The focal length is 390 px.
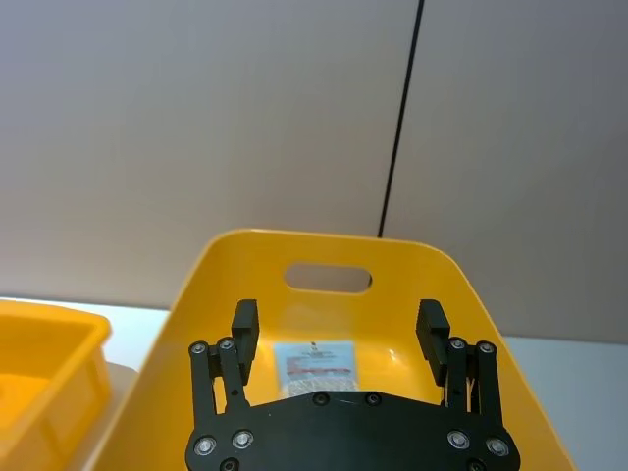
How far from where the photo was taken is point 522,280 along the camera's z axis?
381 mm

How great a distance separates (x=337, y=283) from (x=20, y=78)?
319mm

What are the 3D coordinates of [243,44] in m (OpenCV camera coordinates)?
(-0.054, -0.142, 0.285)

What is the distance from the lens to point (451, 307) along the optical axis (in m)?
0.306

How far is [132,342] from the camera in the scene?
36.9 cm

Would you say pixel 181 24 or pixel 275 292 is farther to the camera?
pixel 275 292

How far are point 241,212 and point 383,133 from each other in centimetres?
14.3

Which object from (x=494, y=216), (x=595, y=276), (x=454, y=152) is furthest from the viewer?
(x=595, y=276)

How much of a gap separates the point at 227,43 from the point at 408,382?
1.057 ft

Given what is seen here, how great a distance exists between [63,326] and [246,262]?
0.480 feet

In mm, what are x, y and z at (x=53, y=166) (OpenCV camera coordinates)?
(-231, -61, 336)

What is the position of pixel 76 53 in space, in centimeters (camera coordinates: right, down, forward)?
(-18.2, -13.8, 29.0)

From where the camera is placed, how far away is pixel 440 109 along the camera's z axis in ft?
0.995

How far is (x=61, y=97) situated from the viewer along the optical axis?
0.307 m

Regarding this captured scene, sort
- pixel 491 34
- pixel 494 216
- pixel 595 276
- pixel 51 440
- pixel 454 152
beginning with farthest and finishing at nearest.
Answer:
pixel 595 276 > pixel 494 216 > pixel 454 152 > pixel 491 34 > pixel 51 440

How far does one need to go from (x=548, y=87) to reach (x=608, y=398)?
290mm

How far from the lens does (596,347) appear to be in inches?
16.20

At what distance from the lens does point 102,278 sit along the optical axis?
397mm

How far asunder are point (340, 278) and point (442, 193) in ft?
0.415

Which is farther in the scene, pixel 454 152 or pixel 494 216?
pixel 494 216

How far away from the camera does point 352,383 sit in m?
0.315

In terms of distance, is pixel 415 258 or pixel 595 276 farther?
pixel 595 276

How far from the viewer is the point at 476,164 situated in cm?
32.4
